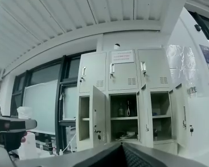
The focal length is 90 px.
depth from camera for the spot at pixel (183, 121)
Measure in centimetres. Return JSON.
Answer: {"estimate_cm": 35.3}
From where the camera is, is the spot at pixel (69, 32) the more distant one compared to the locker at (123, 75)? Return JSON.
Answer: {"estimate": true}
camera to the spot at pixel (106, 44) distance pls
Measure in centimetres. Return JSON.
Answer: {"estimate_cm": 159.1}
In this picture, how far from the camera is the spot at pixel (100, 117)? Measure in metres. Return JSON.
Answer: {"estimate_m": 0.582}
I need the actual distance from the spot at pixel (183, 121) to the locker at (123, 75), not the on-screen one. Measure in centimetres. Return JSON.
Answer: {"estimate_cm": 59.8}
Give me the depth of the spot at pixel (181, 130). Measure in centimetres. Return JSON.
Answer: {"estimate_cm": 35.3}
